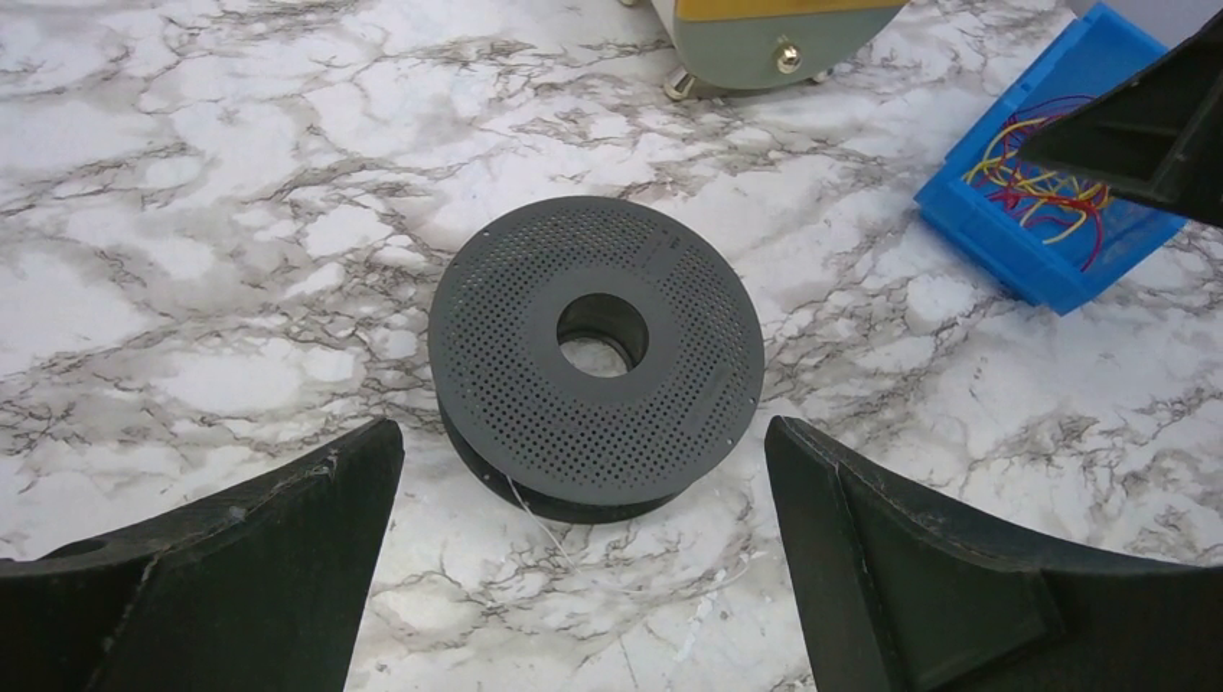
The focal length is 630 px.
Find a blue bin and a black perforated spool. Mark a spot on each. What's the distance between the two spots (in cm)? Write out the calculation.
Blue bin: pixel (1102, 49), depth ≈ 54.8 cm
Black perforated spool: pixel (587, 267), depth ≈ 38.4 cm
Difference across the image ≈ 49.8 cm
Depth difference = 54.8 − 38.4 = 16.4 cm
Distance = √(difference across the image² + depth difference²) = √(49.8² + 16.4²) = 52.4 cm
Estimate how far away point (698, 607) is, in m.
0.38
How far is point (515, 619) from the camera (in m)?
0.35
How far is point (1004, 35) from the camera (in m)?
0.69
